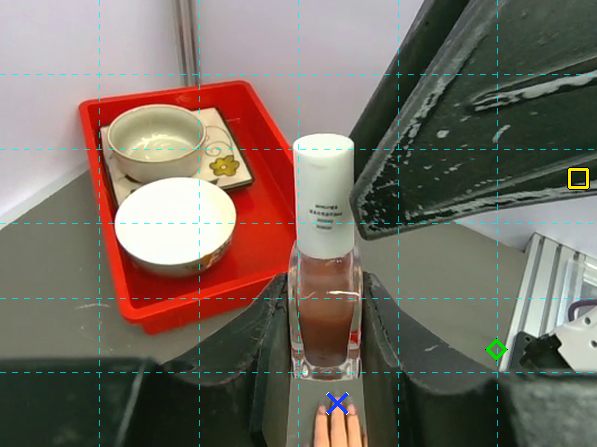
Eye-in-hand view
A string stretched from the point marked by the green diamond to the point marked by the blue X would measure 24.3 cm.
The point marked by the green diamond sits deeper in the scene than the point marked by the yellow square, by 50.1 cm.
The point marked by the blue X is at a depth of 51.4 cm.
